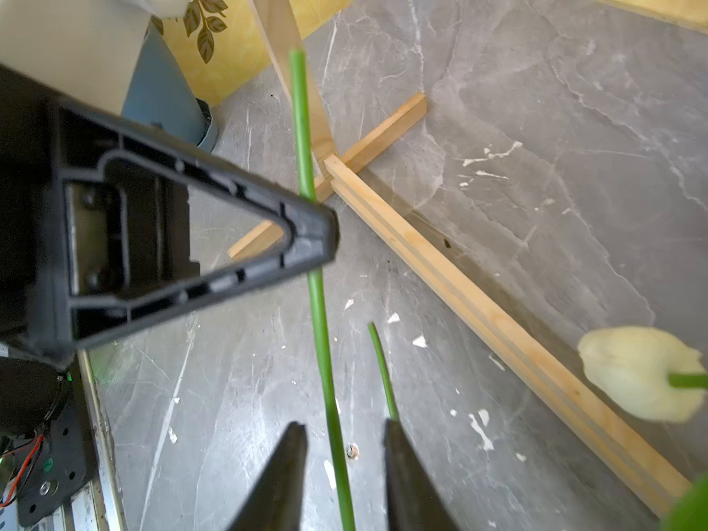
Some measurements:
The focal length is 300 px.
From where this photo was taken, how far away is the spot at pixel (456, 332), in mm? 254 mm
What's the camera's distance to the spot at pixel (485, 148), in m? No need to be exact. 0.32 m
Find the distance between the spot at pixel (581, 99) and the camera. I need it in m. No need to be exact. 0.33 m
